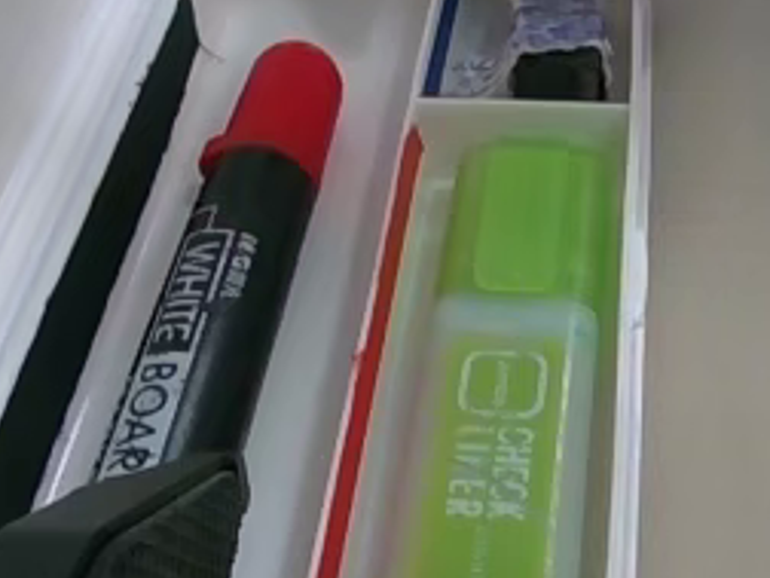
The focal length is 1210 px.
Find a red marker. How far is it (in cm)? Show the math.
Position in the image: (190, 392)
Edge pixels: (178, 253), (285, 290)
Span in the image = √((285 - 178)² + (290 - 253)²) = 113 px
Real span ≈ 1.7 cm
Depth = focal length · real span / span in the image = 1210 · 1.7 / 113 = 18.2 cm
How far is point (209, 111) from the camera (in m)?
0.215
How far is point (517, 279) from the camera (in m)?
0.178
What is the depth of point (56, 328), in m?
0.175
